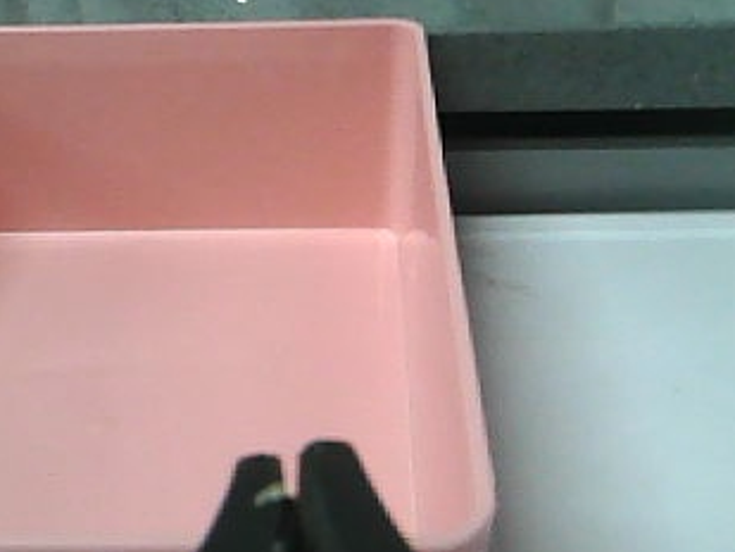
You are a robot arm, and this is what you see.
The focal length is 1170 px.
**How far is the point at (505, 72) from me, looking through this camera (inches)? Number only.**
20.3

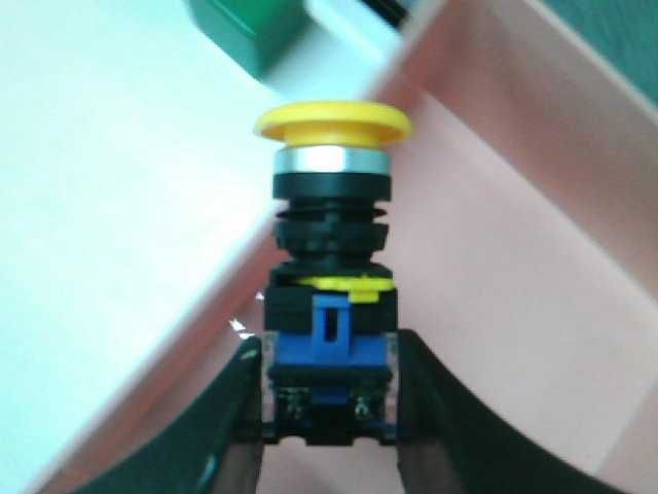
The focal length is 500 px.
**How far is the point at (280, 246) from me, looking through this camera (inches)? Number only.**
4.2

